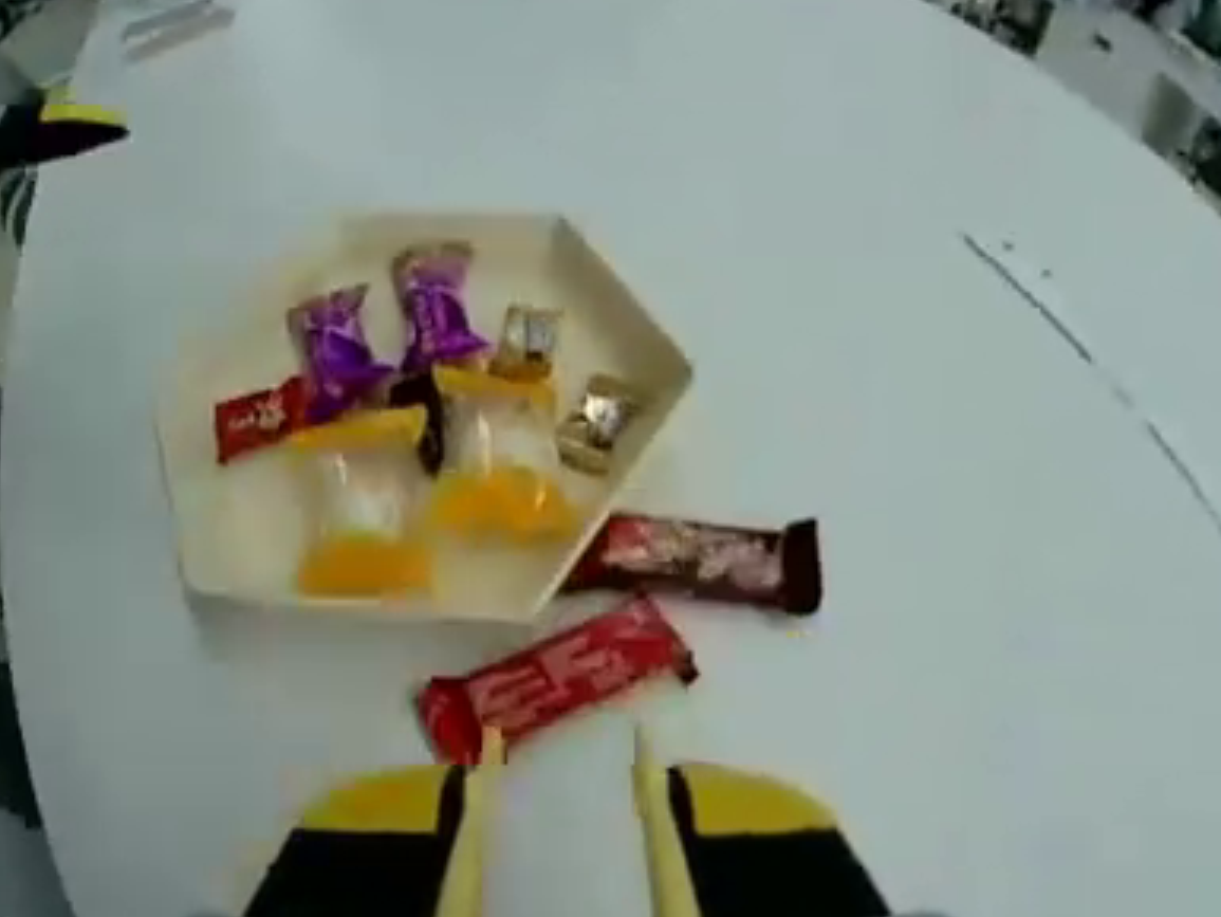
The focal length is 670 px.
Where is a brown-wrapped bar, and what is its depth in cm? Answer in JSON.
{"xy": [702, 556], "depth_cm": 22.6}
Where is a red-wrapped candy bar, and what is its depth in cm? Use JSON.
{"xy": [556, 677], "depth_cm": 20.3}
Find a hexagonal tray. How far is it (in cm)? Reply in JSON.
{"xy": [648, 350], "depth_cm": 26.0}
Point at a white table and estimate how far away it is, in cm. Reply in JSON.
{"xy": [997, 80], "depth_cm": 56.4}
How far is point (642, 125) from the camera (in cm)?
41.1
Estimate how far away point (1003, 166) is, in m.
0.433
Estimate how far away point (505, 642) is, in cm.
22.0
